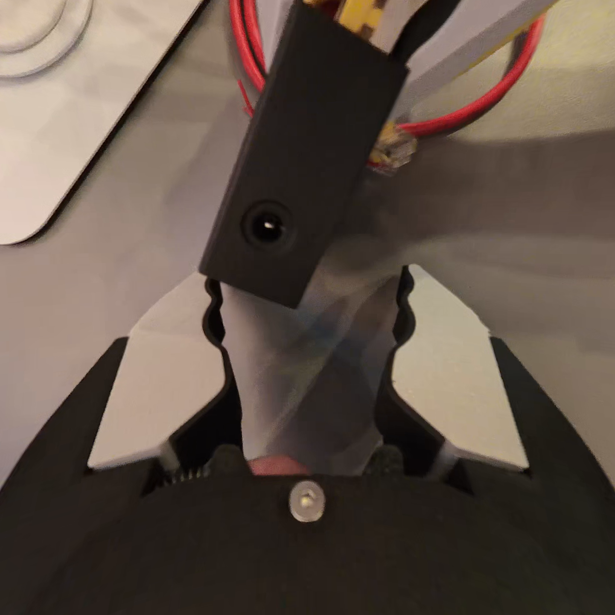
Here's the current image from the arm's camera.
**Question:** When you look at this photo, can you tell me which of the two, the spot at pixel x=595, y=565 or the spot at pixel x=539, y=270, is positioned farther away from the camera that took it?
**Answer:** The spot at pixel x=539, y=270 is farther.

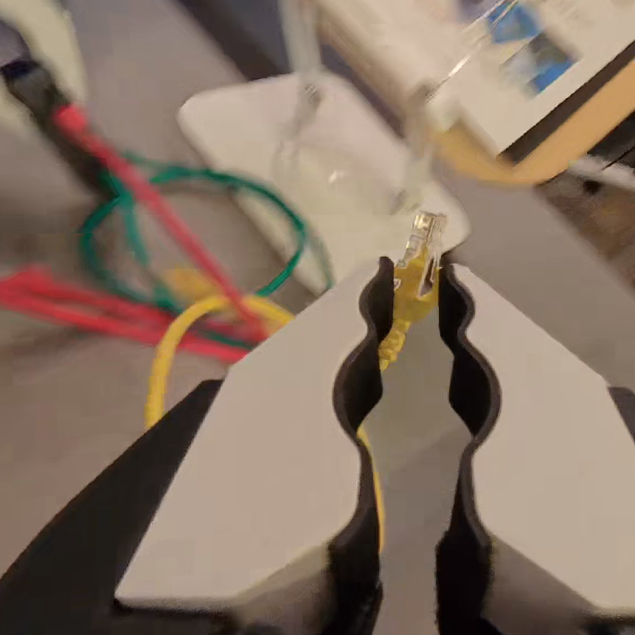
**Question:** When you look at this photo, can you tell me which of the two, the spot at pixel x=153, y=76 or the yellow ethernet plug located at x=420, y=255, is positioned farther away from the camera that took it?
**Answer:** The spot at pixel x=153, y=76 is farther.

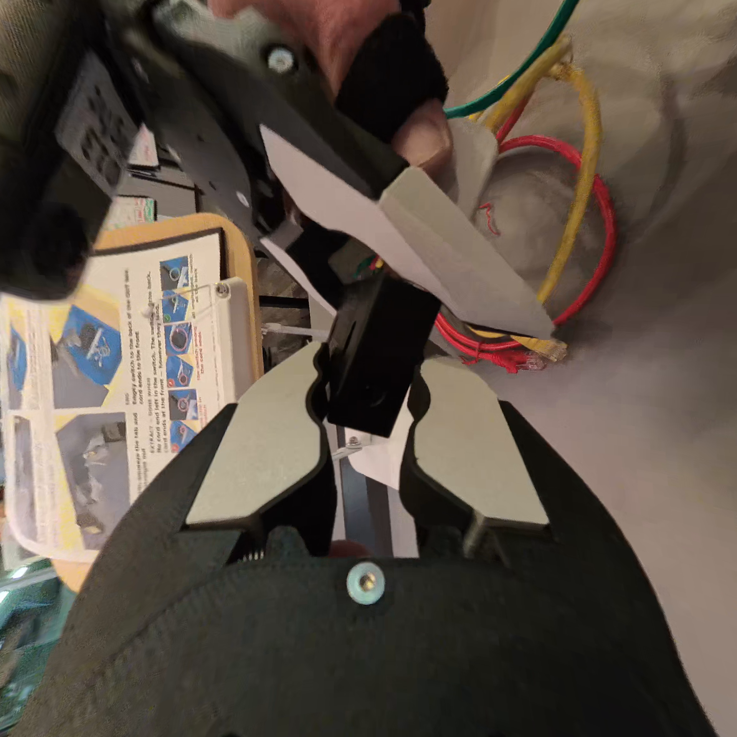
**Question:** When you look at this photo, can you tell me which of the two, the switch located at x=375, y=359 or the white box located at x=239, y=327, is positioned farther away from the camera that took it?
**Answer:** The white box is farther.

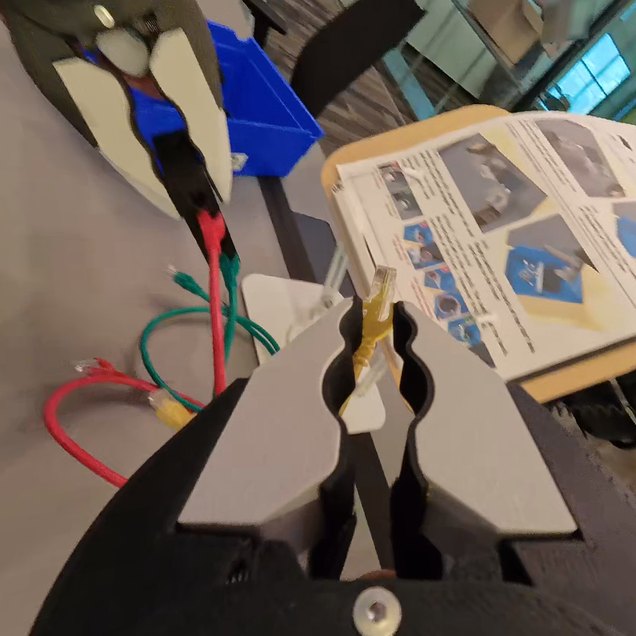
**Question:** When you look at this photo, can you tell me which of the two, the spot at pixel x=86, y=378 or the spot at pixel x=178, y=91, is positioned farther away from the camera that took it?
**Answer:** The spot at pixel x=86, y=378 is farther.

